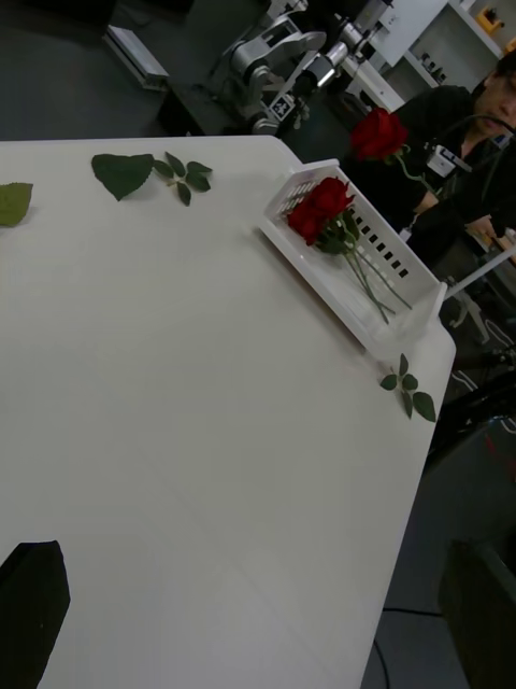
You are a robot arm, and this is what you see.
- In a Ken Burns effect going from the red flower at pixel <309, 219> to the serrated leaf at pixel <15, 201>, does the view drift left or right?
- left
- To widen the gap between the red flower at pixel <309, 219> and the serrated leaf, which way in the picture should the red flower at pixel <309, 219> be slid, right or left?
- right
- Which statement about distance from the camera is true: the serrated leaf is nearer or the red flower at pixel <309, 219> is nearer?
- the serrated leaf is nearer
